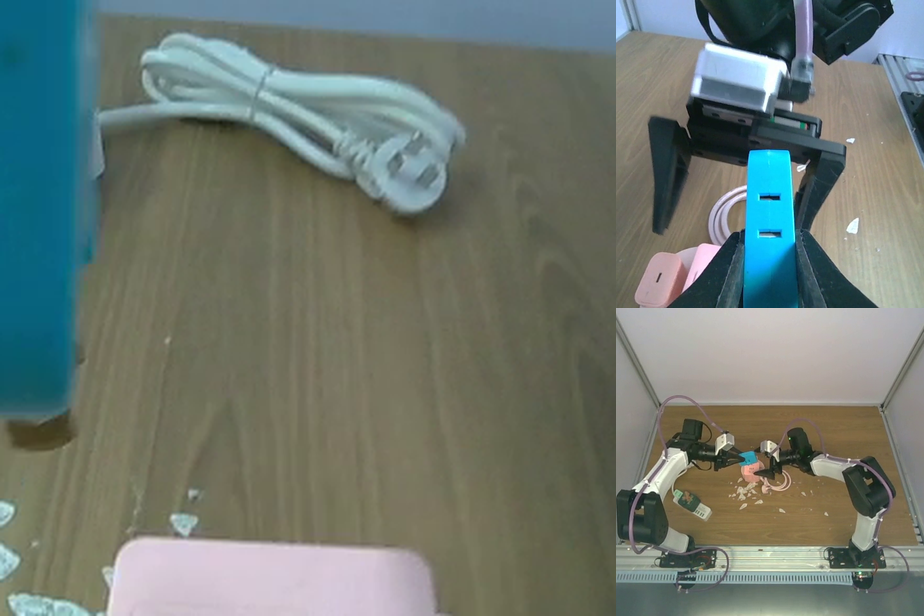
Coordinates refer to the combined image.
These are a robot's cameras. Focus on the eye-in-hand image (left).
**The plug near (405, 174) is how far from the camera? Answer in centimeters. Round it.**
~37 centimeters

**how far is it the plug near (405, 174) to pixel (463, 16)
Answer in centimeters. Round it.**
~28 centimeters

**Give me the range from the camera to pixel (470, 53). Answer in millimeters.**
~538 millimeters

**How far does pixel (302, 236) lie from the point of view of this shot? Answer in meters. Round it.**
~0.37 meters

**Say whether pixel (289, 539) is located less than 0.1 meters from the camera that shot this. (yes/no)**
no

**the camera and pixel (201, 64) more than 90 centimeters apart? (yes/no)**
no

